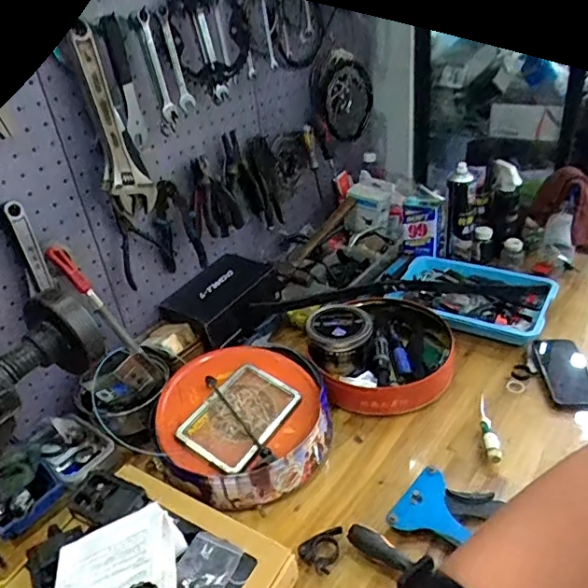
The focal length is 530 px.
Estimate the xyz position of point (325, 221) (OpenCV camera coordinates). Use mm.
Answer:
(78, -181, 1334)

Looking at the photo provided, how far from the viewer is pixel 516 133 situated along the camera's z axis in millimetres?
1183

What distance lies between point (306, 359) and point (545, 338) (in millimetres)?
507

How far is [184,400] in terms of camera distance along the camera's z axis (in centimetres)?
88.2

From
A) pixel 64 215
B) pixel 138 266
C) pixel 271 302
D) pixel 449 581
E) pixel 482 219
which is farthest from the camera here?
pixel 482 219

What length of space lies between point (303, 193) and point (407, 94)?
1.134 ft

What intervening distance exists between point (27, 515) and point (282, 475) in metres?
0.388

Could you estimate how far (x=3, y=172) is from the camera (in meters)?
0.775

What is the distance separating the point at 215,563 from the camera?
2.210ft

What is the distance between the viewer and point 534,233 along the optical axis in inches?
53.14

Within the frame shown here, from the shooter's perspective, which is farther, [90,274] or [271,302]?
[271,302]

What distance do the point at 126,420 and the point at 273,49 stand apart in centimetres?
76.4

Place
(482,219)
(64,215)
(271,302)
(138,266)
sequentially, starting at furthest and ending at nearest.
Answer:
(482,219) → (271,302) → (138,266) → (64,215)

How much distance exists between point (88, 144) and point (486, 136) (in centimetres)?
89.3

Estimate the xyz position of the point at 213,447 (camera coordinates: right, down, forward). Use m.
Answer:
(-0.125, 0.238, 0.825)

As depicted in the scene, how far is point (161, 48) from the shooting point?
886 mm

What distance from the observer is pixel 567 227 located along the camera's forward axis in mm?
1318

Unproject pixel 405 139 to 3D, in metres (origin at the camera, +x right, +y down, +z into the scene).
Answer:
(0.293, -0.406, 1.400)

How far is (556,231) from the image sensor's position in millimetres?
1333

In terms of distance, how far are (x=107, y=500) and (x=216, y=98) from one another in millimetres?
704

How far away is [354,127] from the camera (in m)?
1.293

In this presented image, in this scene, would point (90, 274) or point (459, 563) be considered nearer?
point (459, 563)
